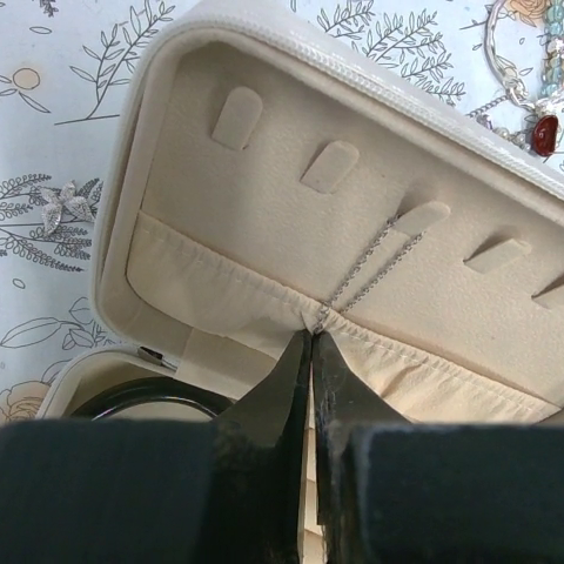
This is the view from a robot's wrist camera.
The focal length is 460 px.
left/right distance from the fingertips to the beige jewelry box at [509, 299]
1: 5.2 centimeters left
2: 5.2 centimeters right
2
